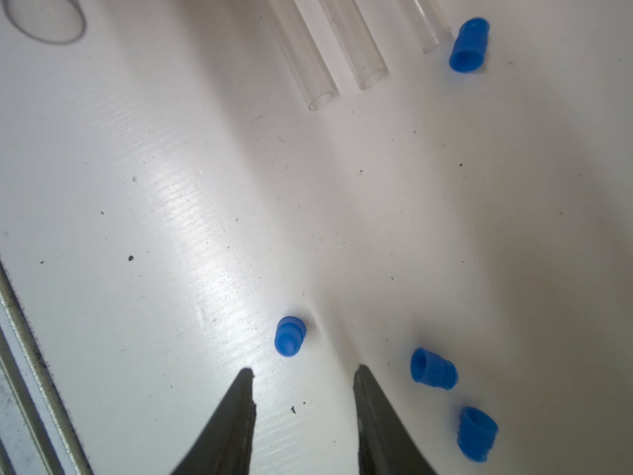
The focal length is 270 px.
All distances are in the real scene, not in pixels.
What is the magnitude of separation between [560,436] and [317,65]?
0.773 feet

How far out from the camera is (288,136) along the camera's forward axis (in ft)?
0.500

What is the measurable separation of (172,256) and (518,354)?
0.204 meters

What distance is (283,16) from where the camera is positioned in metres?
0.151

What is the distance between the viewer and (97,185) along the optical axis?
152 mm

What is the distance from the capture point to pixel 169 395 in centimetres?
15.6

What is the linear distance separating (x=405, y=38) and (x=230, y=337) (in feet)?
0.620

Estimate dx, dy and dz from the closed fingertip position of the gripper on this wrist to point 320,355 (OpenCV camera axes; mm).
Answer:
(8, 14, 60)

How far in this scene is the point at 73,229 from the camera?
6.02 inches

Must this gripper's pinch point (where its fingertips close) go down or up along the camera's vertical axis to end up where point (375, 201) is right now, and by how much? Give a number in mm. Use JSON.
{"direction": "up", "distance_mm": 68}

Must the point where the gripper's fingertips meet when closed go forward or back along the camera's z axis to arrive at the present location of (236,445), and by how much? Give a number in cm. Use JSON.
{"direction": "back", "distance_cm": 2.3}

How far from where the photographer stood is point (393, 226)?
154 millimetres

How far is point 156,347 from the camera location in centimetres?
15.5

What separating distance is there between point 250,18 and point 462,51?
0.387 feet

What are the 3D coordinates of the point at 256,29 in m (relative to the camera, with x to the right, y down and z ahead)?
(-0.035, -0.113, 0.151)

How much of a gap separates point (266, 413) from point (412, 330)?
9.6 centimetres

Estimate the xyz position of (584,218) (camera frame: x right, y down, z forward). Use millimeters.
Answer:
(145, -10, 156)

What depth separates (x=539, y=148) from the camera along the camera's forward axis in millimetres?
154

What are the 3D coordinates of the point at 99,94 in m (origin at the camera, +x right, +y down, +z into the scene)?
(-0.133, -0.081, 0.151)

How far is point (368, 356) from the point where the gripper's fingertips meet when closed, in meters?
0.071

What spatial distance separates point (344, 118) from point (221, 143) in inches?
2.87

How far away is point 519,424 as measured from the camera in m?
0.158
